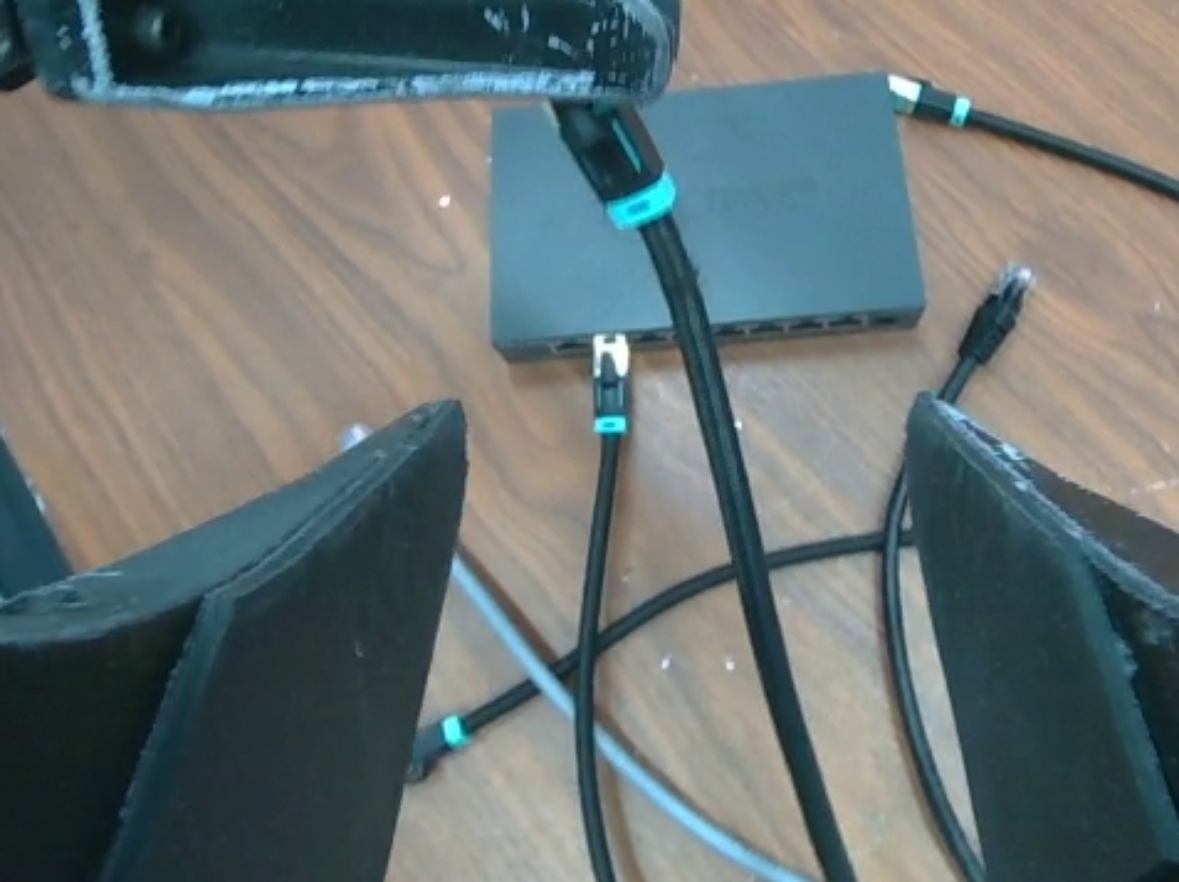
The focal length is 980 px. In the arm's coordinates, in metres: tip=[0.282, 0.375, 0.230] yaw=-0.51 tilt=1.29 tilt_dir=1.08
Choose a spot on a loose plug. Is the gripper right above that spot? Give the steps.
Loose plug: pixel (1007, 297)
Where the gripper would land: (726, 594)
Error right in the image ≈ 0.107 m
Error up in the image ≈ 0.103 m
Image right, in the arm's axes = (cos(yaw), sin(yaw)) = (cos(-0.51), sin(-0.51)) = (0.873, -0.488)
Image up, in the arm's axes = (-sin(yaw), cos(yaw)) = (0.488, 0.873)
Move = error right · image right + error up · image up = 0.107 · (0.873, -0.488) + 0.103 · (0.488, 0.873) = (0.144, 0.038) m
New position = tip + move = (0.282, 0.375) + (0.144, 0.038) = (0.426, 0.413) m
Distance to move = √(0.144² + 0.038²) = 0.149 m
Lined up (within 0.02 m)? 0.149 ≥ 0.02, so no
